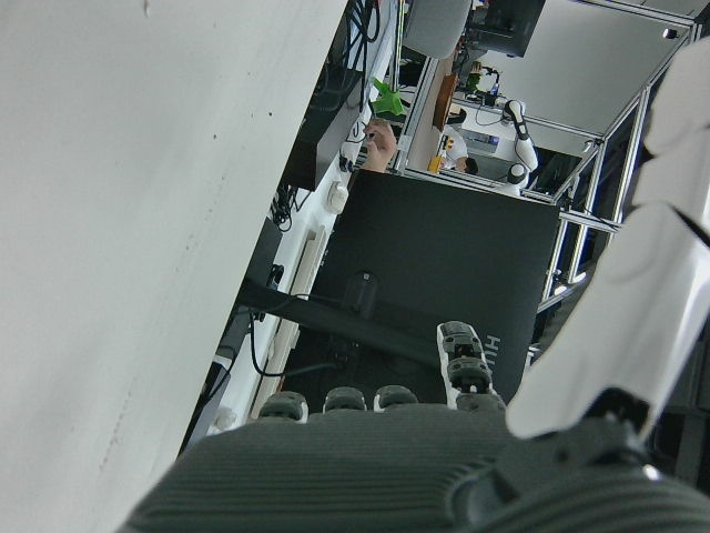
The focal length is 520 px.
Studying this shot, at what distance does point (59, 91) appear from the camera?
23.9 centimetres

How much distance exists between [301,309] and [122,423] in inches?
12.64

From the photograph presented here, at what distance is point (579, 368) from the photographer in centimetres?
7.4

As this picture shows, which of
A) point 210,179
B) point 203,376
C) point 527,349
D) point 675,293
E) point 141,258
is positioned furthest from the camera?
point 527,349

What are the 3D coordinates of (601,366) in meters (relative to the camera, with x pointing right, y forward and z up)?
(0.035, 0.073, -0.014)

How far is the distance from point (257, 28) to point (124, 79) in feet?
0.553

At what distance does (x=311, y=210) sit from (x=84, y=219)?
0.753 m

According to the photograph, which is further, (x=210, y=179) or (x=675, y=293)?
(x=210, y=179)

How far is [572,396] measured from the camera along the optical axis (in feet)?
0.242

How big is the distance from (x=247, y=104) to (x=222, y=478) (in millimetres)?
404

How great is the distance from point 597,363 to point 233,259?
46.5 cm

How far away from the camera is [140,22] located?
0.278 meters

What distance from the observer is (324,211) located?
1159mm

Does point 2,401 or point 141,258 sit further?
point 141,258

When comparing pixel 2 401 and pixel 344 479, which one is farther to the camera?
pixel 2 401

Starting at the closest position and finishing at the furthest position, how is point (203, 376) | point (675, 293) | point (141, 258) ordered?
point (675, 293) < point (141, 258) < point (203, 376)

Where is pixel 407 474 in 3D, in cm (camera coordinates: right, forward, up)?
(0.8, 8.1, -3.2)

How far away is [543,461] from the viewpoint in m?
0.072

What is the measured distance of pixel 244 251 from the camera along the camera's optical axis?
531mm

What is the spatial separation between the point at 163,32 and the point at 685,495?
0.327 m

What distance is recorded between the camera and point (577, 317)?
0.078 metres

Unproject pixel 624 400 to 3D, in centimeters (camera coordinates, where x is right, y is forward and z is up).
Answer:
(3.7, 7.1, -1.8)

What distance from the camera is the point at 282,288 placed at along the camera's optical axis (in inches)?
39.76
